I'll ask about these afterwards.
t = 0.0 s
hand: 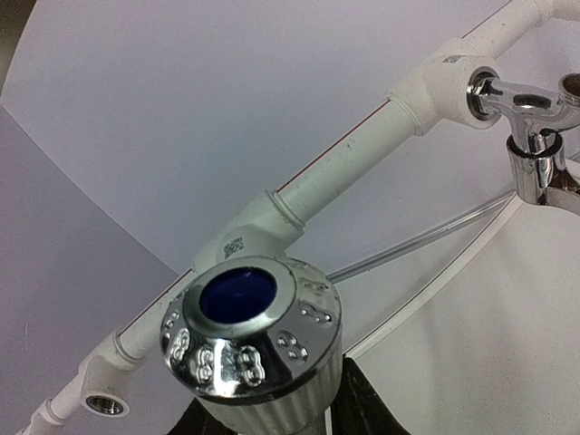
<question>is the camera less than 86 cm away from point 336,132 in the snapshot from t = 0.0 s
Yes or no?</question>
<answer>Yes.</answer>
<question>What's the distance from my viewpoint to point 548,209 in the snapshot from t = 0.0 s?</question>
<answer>Approximately 41.3 cm.</answer>
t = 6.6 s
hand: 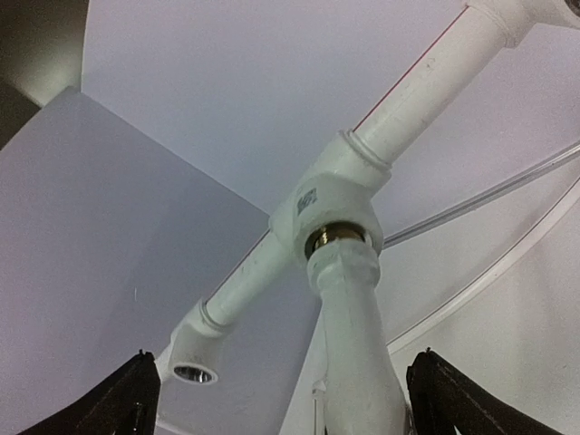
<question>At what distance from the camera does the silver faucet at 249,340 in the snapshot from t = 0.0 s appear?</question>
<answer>Approximately 5.6 cm.</answer>
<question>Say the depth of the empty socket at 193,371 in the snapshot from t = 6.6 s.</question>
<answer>Approximately 20.4 cm.</answer>
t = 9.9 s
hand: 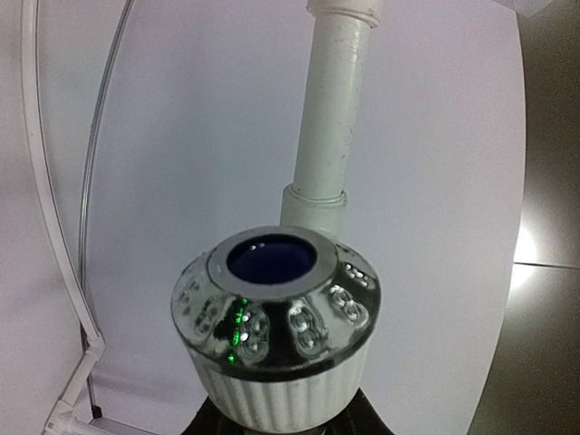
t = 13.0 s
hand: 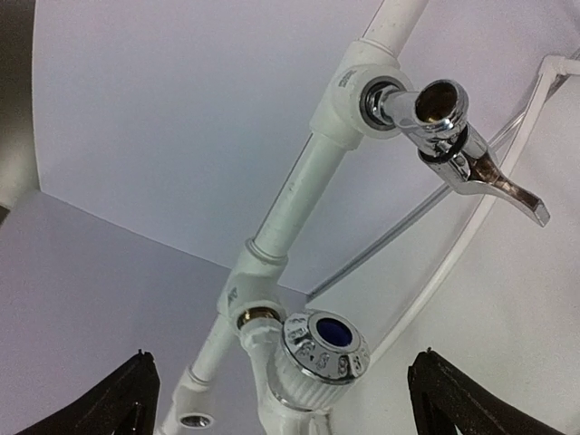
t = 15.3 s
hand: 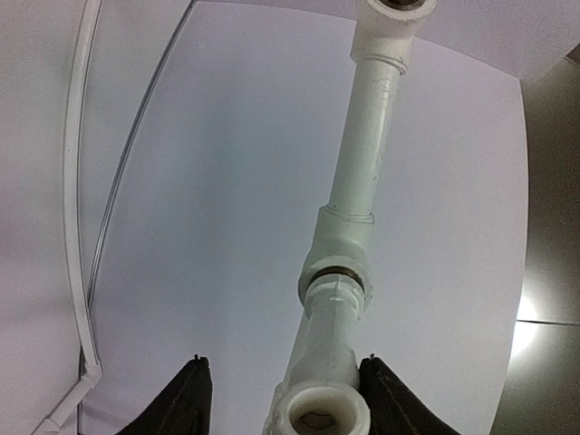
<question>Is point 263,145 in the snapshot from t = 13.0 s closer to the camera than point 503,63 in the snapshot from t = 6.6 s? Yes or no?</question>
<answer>No.</answer>
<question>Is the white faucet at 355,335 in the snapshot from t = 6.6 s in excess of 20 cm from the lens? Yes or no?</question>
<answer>No.</answer>
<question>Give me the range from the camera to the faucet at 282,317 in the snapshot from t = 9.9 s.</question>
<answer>Approximately 5.6 cm.</answer>
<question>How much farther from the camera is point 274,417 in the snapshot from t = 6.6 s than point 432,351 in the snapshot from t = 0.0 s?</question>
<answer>27.7 cm.</answer>
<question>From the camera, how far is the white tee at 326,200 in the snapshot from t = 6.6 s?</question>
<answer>Approximately 12.3 cm.</answer>
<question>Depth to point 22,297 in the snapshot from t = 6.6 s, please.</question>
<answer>Approximately 50.2 cm.</answer>
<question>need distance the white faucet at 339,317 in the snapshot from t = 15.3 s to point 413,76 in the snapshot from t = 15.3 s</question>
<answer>Approximately 73.5 cm.</answer>
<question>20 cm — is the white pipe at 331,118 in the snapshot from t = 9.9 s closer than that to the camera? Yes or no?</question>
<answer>Yes.</answer>
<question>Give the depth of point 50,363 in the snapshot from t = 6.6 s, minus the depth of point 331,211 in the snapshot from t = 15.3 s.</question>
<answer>31.4 cm.</answer>
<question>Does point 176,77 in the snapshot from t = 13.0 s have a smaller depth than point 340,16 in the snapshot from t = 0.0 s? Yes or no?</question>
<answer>No.</answer>
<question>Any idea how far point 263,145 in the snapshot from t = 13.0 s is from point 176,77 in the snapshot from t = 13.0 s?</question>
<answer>Approximately 22.1 cm.</answer>
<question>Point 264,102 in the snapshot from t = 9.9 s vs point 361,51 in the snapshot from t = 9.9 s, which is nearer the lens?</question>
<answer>Point 361,51 in the snapshot from t = 9.9 s.</answer>
